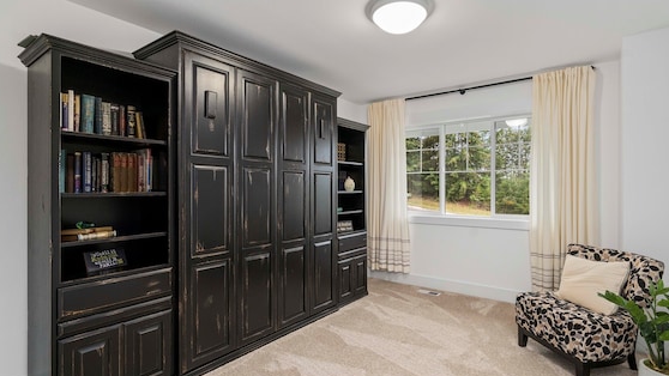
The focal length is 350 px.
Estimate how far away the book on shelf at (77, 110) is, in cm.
202.0
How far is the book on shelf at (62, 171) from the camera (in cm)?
196.2
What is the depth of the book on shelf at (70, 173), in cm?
205.3
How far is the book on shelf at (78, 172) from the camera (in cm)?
206.4
